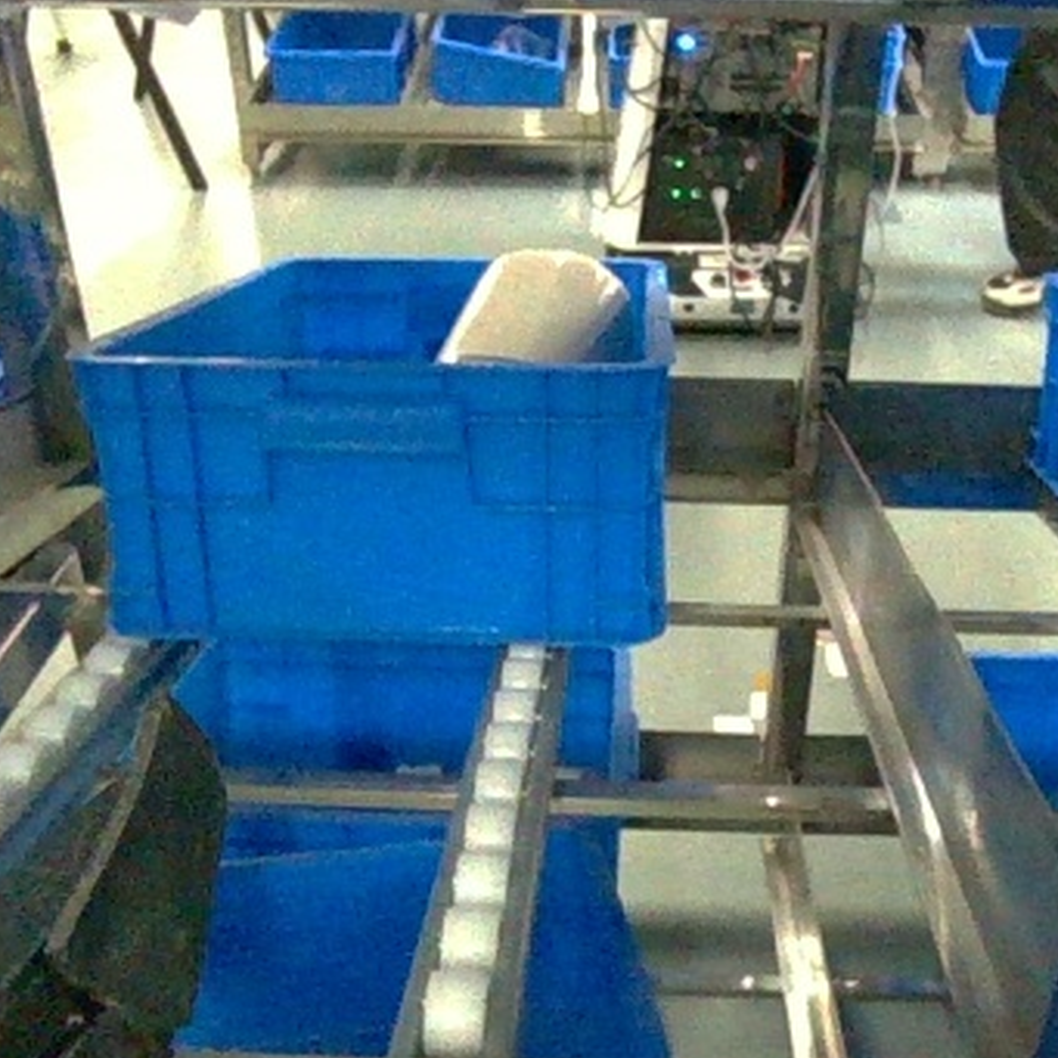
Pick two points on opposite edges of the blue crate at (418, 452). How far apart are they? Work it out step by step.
Real span: about 29.8 cm
Opposite edges: (100, 452), (662, 452)
Span in the image = 662 - 100 = 562 px
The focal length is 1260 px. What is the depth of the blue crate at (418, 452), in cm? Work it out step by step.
Distance from the camera = focal length * real span / span in the image = 1260 * 29.8 / 562 = 66.8 cm
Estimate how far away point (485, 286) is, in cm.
93.9
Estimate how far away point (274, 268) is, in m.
0.971
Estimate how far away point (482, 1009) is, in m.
0.453
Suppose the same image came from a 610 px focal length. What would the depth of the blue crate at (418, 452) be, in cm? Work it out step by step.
Distance from the camera = focal length * real span / span in the image = 610 * 29.8 / 562 = 32.3 cm
